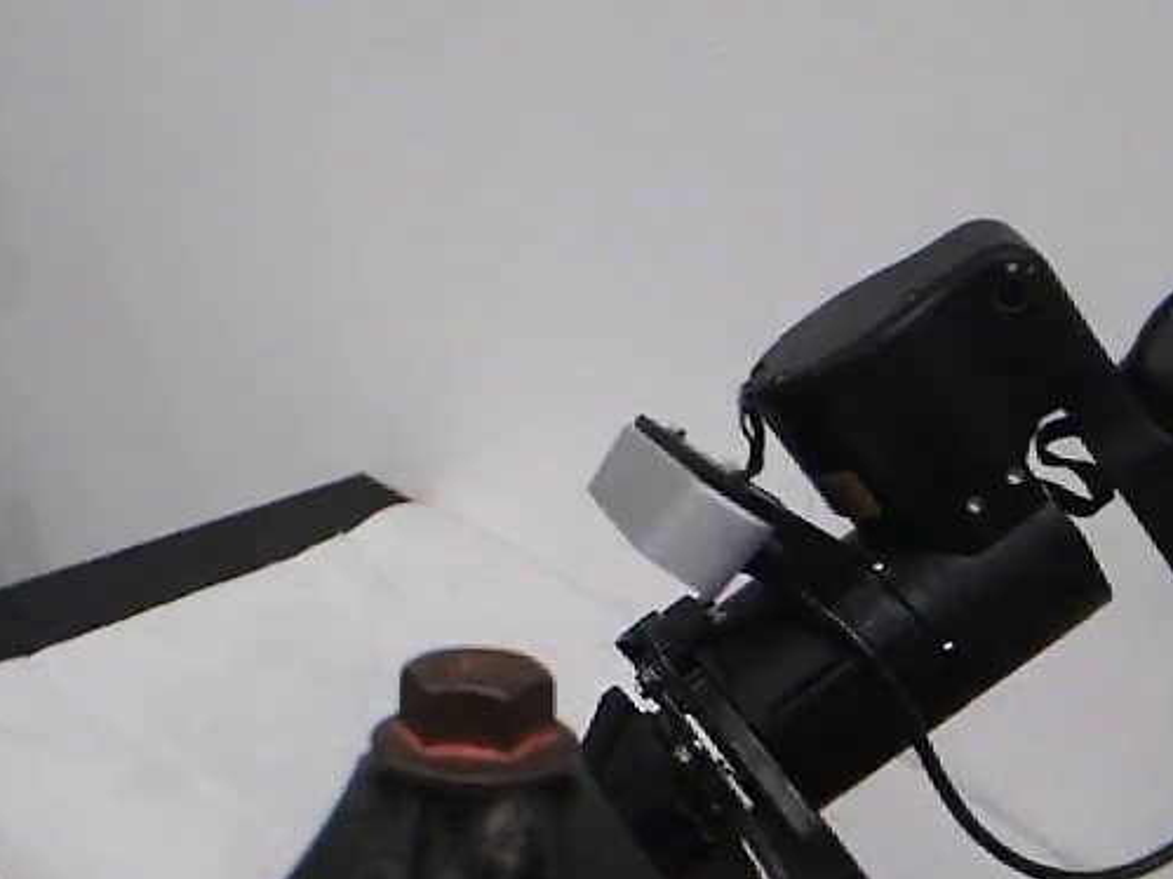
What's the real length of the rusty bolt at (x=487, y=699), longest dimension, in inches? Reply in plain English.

Taking its longest dimension, the rusty bolt at (x=487, y=699) measures about 0.6 in.

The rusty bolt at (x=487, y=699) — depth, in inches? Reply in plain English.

The range from the camera to the rusty bolt at (x=487, y=699) is 4.2 in.

